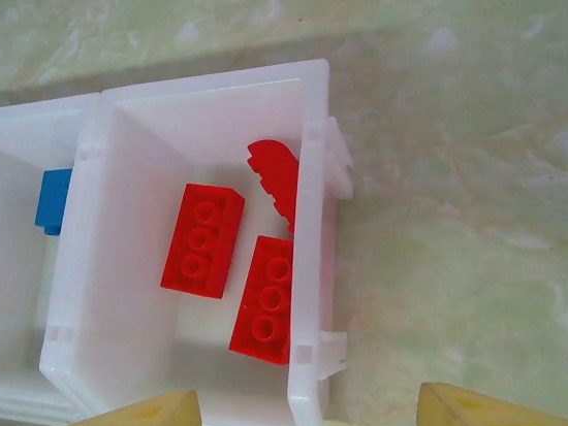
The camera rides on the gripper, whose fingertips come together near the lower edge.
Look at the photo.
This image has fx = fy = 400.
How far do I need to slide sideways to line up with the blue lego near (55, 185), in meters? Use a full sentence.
Relative to the jaws, the side-to-side position of the blue lego near (55, 185) is 0.164 m left.
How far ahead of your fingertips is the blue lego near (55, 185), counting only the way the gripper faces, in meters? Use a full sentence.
Counting only the direction the gripper points, the blue lego near (55, 185) is ahead of the jaw tips by 0.187 m.
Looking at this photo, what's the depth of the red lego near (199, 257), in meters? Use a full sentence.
The z-distance from the camera to the red lego near (199, 257) is 0.232 m.
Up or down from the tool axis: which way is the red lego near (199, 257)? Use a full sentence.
In gripper coordinates, the vertical direction toward the red lego near (199, 257) is down.
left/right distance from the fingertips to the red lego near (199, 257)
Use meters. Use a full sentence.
I need to move sideways to line up with the red lego near (199, 257), and the move is 0.060 m left.
